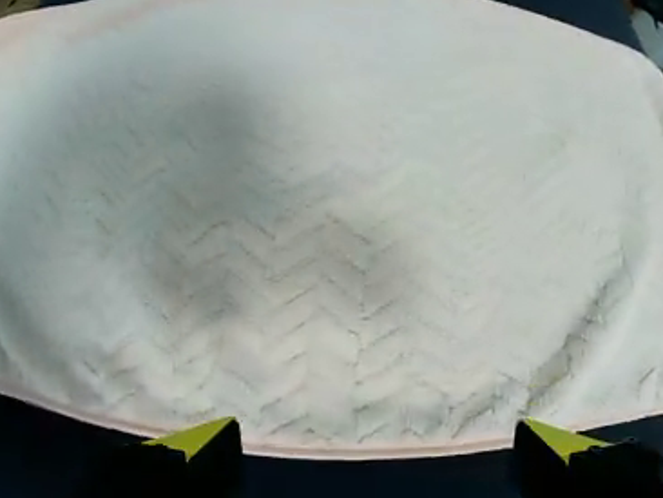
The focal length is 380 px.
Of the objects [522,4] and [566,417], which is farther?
[522,4]

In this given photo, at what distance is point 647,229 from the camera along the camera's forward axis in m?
0.222

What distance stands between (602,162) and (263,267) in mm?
257

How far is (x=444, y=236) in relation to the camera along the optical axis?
219 millimetres

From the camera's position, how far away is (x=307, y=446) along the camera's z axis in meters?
0.183

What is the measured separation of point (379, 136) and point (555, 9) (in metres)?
0.245

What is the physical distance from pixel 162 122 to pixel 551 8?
354mm

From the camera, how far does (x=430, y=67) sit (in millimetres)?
251

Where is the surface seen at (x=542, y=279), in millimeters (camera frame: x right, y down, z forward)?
(131, 17, 212)

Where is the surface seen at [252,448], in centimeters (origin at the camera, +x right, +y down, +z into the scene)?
(-4.5, 10.5, 18.2)

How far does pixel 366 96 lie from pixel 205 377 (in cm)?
20.1

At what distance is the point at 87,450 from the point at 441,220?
26.5 centimetres

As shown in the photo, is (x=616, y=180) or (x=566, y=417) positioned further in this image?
(x=616, y=180)

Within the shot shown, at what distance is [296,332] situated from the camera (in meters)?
0.203

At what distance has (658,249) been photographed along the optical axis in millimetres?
218

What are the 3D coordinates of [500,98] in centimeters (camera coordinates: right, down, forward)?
(12.0, -11.5, 24.7)

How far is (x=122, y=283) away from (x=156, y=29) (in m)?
0.208

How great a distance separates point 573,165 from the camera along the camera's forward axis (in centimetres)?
23.4

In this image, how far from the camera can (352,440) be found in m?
0.184

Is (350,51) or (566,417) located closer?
(566,417)

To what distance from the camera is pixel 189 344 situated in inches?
7.88
